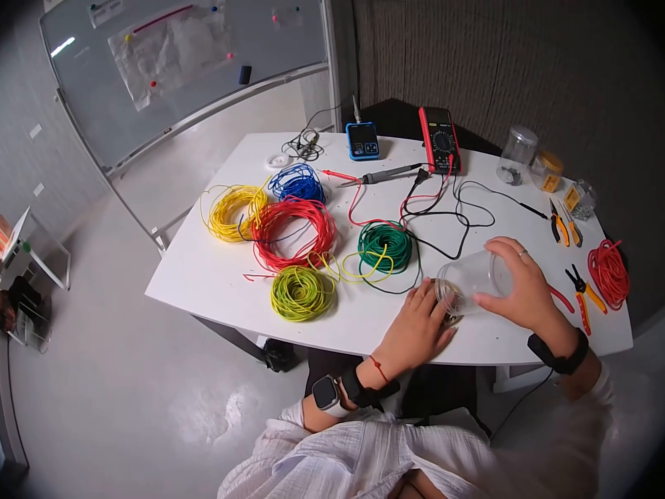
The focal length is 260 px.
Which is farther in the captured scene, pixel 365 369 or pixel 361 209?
pixel 361 209

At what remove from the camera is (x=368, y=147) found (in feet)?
1.929

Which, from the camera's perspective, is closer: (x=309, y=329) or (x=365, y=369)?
(x=365, y=369)

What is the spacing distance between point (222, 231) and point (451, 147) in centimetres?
55.8

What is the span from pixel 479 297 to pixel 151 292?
0.559 metres

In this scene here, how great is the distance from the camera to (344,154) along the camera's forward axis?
0.628 metres

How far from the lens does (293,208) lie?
19.00 inches

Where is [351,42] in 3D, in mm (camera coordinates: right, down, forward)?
(135, -1269, 1185)

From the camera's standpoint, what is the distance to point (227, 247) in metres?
0.480

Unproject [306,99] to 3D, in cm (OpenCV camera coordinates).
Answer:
(-19.5, -120.1, 177.7)

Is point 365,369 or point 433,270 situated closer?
point 365,369

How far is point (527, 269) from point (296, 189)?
431 millimetres

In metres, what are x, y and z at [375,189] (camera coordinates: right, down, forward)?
(0.096, -0.133, 0.547)

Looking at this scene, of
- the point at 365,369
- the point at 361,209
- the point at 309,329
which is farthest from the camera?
the point at 361,209

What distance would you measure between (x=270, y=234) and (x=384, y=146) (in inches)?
15.28

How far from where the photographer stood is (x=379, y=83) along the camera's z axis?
4.812ft

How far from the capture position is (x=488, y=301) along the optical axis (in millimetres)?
254

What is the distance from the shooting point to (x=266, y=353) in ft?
2.840

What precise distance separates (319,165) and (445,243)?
34.9 centimetres

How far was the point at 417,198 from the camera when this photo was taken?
20.61 inches

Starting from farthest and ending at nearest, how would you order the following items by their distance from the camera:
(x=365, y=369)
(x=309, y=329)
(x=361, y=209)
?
(x=361, y=209)
(x=309, y=329)
(x=365, y=369)

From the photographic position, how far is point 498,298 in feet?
0.820

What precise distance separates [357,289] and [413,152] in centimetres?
42.0
